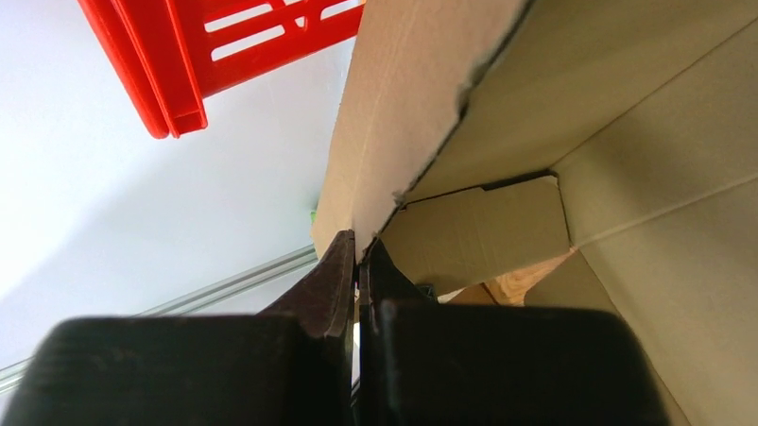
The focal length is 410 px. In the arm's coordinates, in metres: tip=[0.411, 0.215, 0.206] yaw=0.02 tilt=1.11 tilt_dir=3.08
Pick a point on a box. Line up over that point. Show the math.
Box: at (594, 161)
Going straight down, the gripper lands at: (679, 110)
Error right in the image ≈ -0.024 m
Error up in the image ≈ -0.052 m
Image right, in the arm's axes = (cos(yaw), sin(yaw)) = (cos(0.02), sin(0.02)) = (1.000, 0.020)
Image up, in the arm's axes = (-sin(yaw), cos(yaw)) = (-0.020, 1.000)
Move = error right × image right + error up × image up = -0.024 × (1.000, 0.020) + (-0.052) × (-0.020, 1.000) = (-0.023, -0.052) m
New position = tip + move = (0.411, 0.215) + (-0.023, -0.052) = (0.388, 0.163) m
Distance to move = √((-0.023)² + (-0.052)²) = 0.057 m
Lined up already (within 0.02 m)? 0.057 ≥ 0.02, so no
